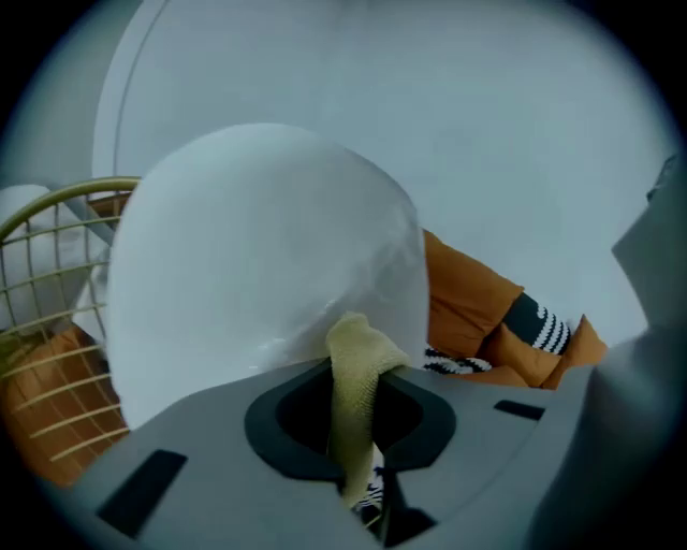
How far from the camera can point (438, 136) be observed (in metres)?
0.505

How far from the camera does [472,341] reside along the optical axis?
0.444 m

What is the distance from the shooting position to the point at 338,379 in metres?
0.081

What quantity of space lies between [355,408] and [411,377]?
1.41 inches

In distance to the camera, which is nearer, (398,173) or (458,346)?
(458,346)

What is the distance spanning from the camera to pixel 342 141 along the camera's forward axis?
73.2 cm

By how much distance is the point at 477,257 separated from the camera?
0.566 metres

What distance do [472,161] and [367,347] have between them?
808mm

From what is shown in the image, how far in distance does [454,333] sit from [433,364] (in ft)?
0.447

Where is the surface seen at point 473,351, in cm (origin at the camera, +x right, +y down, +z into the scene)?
(45.7, 26.9, 44.8)

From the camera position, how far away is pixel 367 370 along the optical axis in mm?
78

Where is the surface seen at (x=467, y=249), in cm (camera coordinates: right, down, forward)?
(52.1, -10.8, 58.1)

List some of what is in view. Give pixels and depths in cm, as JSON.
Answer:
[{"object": "pale yellow cloth", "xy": [352, 371], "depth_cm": 8.0}]

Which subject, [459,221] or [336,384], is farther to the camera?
[459,221]

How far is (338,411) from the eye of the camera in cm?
7.9

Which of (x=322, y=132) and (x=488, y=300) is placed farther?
(x=322, y=132)

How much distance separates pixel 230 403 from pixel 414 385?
7.8cm

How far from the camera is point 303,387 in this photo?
6.7 centimetres
